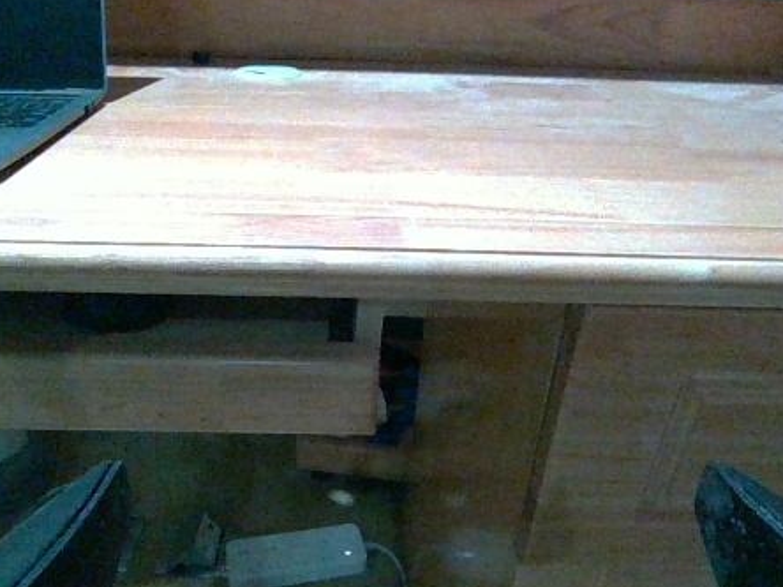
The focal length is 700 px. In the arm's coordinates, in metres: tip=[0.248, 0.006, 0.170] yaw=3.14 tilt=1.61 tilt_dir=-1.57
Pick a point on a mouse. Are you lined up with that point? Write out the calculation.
Mouse: at (119, 314)
Going straight down, the gripper lands: below the image
Error right in the image ≈ -0.116 m
Error up in the image ≈ 0.221 m
Image right, in the arm's axes = (cos(yaw), sin(yaw)) = (cos(3.14), sin(3.14)) = (-1.000, 0.002)
Image up, in the arm's axes = (-sin(yaw), cos(yaw)) = (-0.002, -1.000)
Move = error right × image right + error up × image up = -0.116 × (-1.000, 0.002) + 0.221 × (-0.002, -1.000) = (0.116, -0.221) m
Goal = tip + move = (0.248, 0.006) + (0.116, -0.221) = (0.364, -0.215) m
Distance to move = √(0.116² + (-0.221)²) = 0.250 m
Lined up (within 0.02 m)? 0.250 ≥ 0.02, so no
